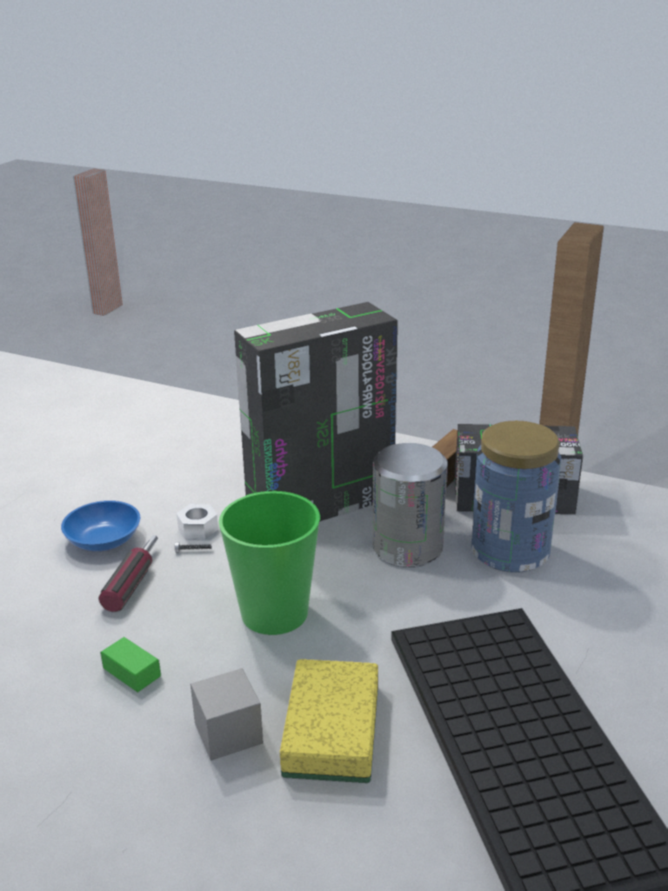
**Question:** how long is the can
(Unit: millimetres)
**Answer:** 126 mm.

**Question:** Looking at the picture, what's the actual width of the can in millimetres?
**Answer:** 72 mm.

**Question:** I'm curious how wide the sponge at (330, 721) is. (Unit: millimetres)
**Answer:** 71 mm.

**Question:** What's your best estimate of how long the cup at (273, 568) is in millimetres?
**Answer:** 133 mm.

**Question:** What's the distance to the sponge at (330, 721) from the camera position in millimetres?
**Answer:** 782 mm.

